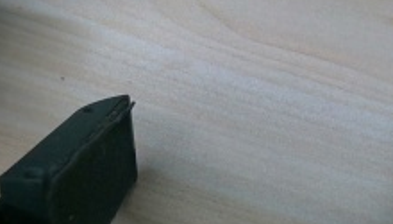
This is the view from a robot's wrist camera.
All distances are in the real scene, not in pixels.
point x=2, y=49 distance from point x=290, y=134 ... 9.1 centimetres.
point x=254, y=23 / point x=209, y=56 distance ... 1.7 centimetres.
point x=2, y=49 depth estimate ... 12.7 centimetres.
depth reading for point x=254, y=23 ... 11.6 centimetres.
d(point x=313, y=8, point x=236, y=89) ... 3.7 centimetres.
